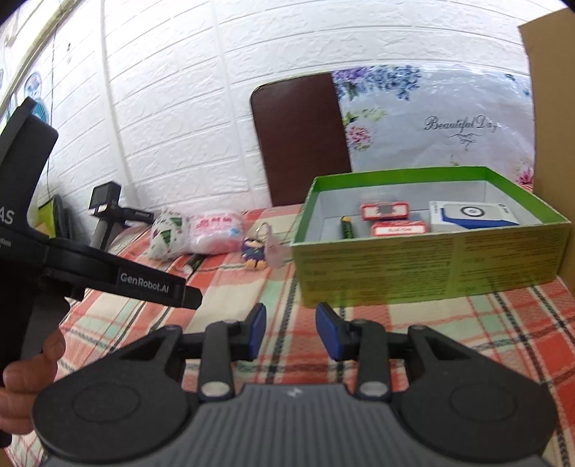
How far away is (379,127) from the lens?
431mm

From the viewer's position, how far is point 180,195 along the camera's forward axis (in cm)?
58.1

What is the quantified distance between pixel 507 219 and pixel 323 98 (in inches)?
14.22

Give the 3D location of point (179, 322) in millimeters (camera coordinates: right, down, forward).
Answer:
(-119, 77, 252)

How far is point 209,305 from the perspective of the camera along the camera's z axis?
27.0 centimetres

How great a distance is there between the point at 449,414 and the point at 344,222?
32.4 cm

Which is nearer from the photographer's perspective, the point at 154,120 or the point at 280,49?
the point at 280,49

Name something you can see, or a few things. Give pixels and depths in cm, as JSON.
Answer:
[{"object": "purple figure keychain", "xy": [255, 252], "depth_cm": 32.4}, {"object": "green box", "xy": [431, 259], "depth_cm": 19.3}, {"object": "grey tripod", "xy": [108, 212], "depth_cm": 47.8}, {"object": "patterned pouch", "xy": [167, 234], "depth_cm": 38.3}, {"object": "pink packet", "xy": [216, 232], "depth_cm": 35.4}, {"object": "small dark stick", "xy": [347, 228], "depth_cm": 34.4}]

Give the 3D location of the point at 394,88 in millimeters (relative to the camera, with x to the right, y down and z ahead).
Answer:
(177, -286, 395)

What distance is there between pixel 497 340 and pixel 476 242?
3.15 inches

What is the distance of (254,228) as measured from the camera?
0.443 meters

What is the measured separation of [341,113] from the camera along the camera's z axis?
0.433 m

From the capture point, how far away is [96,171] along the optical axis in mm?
579

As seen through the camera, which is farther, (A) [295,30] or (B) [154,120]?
(B) [154,120]

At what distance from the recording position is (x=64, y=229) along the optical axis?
23.34 inches

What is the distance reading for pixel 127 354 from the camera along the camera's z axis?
0.067 meters

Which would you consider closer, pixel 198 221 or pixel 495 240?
pixel 495 240

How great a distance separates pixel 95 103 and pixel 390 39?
28.31 inches
